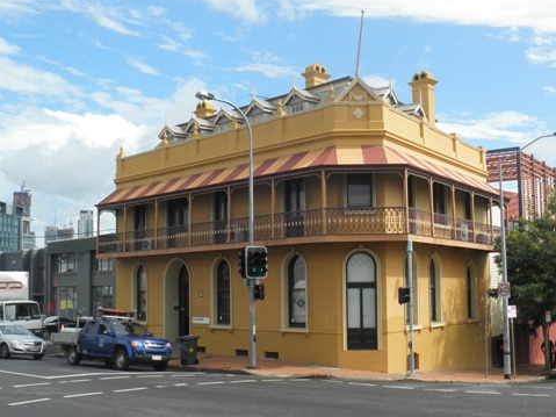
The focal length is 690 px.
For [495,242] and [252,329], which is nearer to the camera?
[252,329]

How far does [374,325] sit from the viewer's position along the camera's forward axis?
2405 centimetres

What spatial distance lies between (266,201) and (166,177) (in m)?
6.85

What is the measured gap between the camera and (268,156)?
27679mm

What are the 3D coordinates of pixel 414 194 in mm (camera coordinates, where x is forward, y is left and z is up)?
(26451, -5233, 532)

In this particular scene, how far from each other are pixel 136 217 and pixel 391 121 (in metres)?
14.0

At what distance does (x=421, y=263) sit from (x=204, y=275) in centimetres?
905

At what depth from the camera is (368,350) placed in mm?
23796

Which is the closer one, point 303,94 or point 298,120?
point 298,120

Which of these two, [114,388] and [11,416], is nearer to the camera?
[11,416]

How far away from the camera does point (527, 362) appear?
35.6 m

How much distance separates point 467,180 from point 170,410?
19107 mm

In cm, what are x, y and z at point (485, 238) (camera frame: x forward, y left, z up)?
(2989, -901, -131)

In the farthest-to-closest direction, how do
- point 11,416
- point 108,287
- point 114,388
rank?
point 108,287
point 114,388
point 11,416

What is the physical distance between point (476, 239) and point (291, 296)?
870 cm

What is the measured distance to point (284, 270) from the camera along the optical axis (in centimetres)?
2597

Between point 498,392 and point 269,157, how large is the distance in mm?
13579

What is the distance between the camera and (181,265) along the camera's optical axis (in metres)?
31.0

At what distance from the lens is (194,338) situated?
2456cm

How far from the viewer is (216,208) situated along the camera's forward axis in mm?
29515

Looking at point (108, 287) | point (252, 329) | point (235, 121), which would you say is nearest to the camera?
point (252, 329)

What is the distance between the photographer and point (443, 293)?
27.4 meters

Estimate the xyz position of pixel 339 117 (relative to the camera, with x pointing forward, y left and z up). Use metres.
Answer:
(25.52, -2.26, 3.31)
